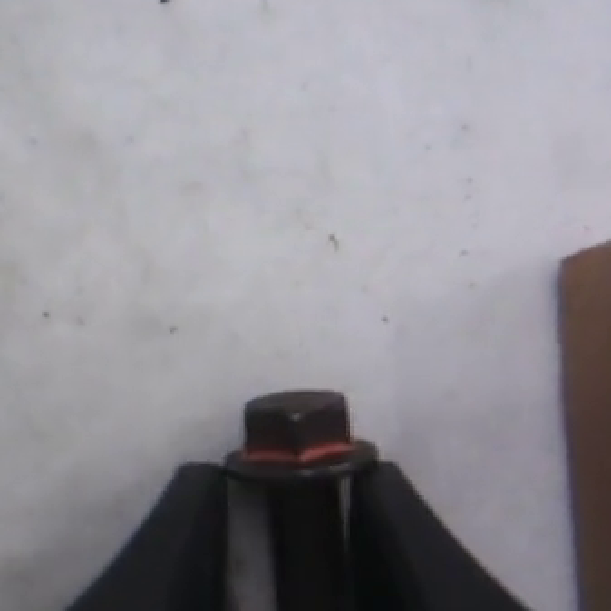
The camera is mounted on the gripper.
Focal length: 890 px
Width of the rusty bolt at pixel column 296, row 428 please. 13 mm
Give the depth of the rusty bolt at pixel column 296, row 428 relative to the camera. 106 mm
